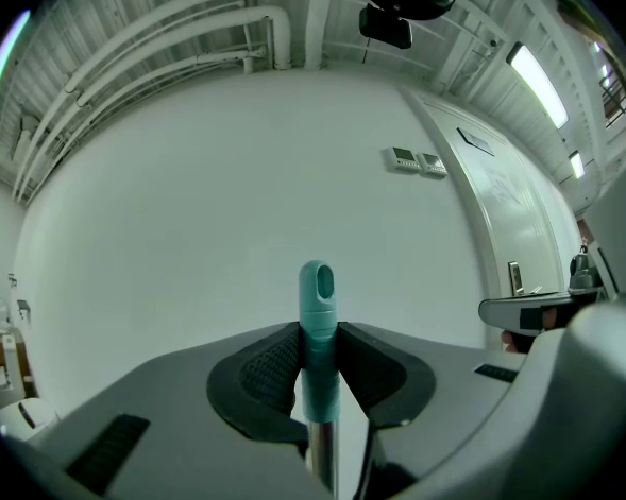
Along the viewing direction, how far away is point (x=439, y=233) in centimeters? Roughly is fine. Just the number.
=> 34
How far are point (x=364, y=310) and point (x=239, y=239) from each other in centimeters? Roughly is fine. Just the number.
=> 29
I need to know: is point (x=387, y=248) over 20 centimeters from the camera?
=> Yes
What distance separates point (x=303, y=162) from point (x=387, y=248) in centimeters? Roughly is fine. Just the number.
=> 30
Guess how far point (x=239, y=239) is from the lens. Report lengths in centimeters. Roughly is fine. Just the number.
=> 32
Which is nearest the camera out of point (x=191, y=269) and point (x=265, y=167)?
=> point (x=191, y=269)
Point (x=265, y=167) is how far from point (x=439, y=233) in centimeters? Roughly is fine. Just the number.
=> 48
